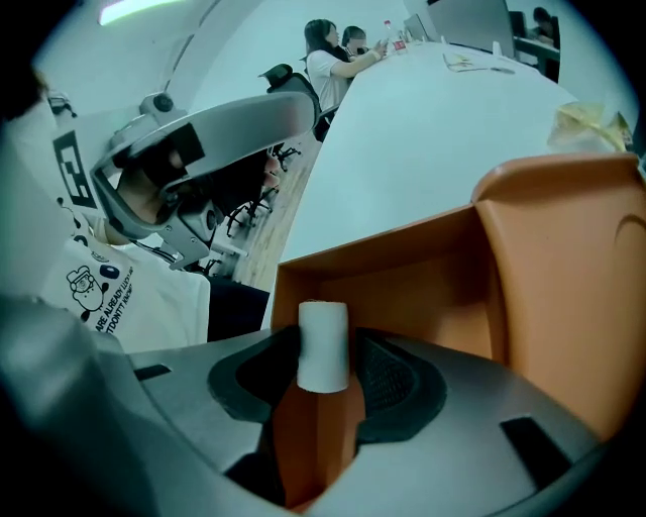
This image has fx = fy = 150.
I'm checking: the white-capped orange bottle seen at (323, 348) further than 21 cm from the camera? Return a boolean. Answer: false
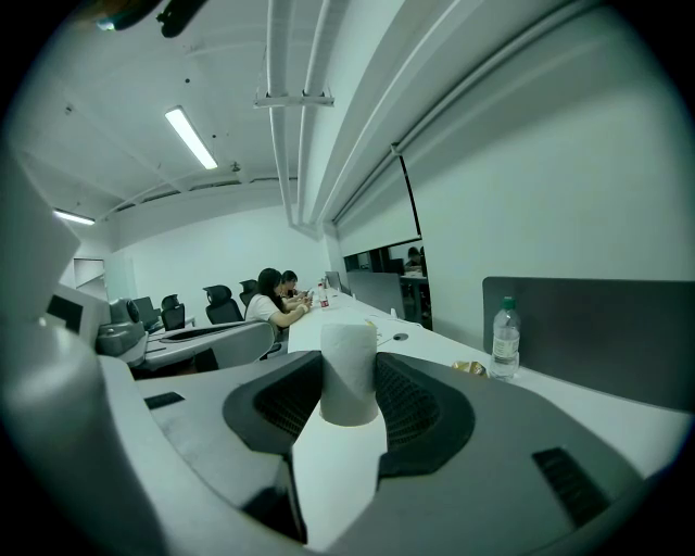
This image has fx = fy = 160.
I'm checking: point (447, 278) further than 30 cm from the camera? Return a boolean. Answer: true
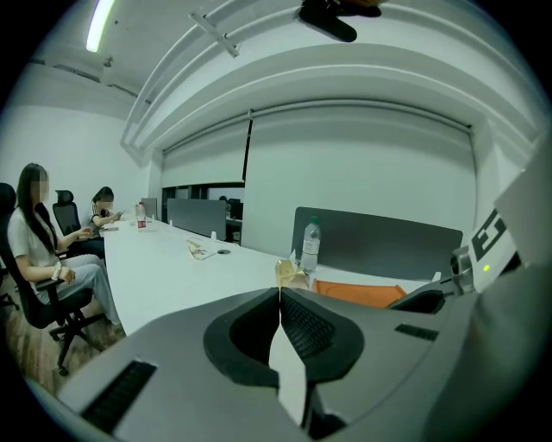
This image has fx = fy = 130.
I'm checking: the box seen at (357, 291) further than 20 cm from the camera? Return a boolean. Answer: true
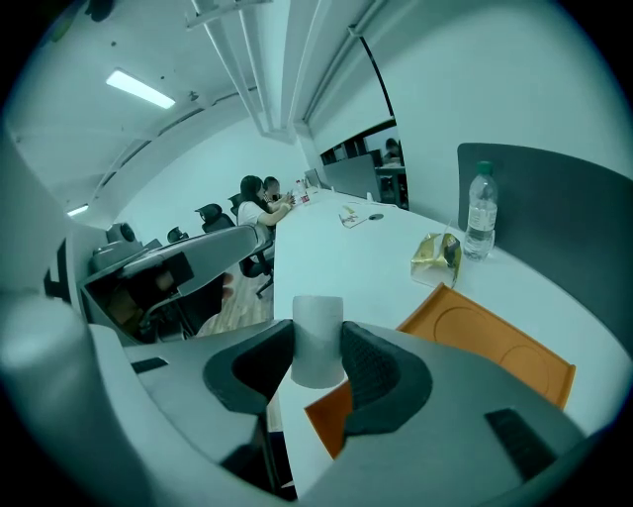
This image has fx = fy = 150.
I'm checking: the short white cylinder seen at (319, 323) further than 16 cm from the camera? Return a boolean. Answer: false
